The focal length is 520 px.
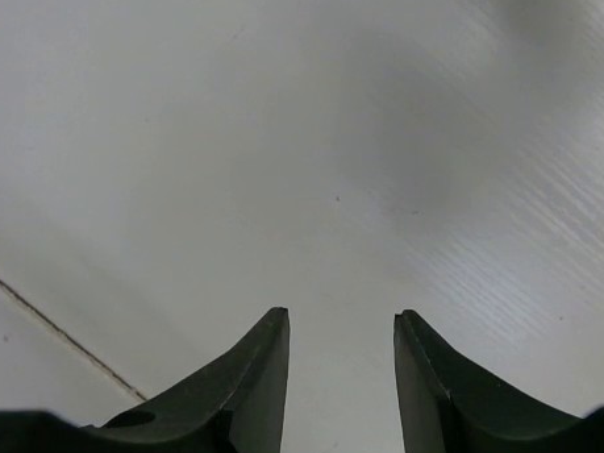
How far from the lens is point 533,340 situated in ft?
0.838

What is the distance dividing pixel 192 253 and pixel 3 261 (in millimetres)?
168

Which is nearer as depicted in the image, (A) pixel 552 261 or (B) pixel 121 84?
(A) pixel 552 261

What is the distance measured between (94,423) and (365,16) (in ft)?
1.222

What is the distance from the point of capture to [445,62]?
22.5cm

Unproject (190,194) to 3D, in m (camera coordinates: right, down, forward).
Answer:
(-0.064, -0.018, 0.308)

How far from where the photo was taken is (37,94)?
0.325m

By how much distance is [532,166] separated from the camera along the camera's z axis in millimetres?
226

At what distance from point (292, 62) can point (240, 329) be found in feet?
0.551

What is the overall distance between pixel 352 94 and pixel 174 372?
0.237 metres

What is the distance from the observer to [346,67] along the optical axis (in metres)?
0.244

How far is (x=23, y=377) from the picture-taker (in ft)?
1.440

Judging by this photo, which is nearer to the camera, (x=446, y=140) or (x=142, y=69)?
(x=446, y=140)

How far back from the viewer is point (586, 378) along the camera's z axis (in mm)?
251

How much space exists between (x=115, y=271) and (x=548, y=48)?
29.0 cm

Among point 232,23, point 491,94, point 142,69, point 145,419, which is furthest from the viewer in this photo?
point 142,69

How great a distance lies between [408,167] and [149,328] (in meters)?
0.218

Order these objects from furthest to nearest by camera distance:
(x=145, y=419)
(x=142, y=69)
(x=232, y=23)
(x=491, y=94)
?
(x=142, y=69)
(x=232, y=23)
(x=491, y=94)
(x=145, y=419)

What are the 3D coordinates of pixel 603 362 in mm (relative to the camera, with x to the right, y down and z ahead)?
(152, 69, 245)

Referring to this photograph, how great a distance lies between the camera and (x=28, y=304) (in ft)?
1.337

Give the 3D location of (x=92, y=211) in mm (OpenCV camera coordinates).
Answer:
(-132, -9, 343)

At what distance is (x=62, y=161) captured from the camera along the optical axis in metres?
0.337

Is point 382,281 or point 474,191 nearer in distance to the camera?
point 474,191
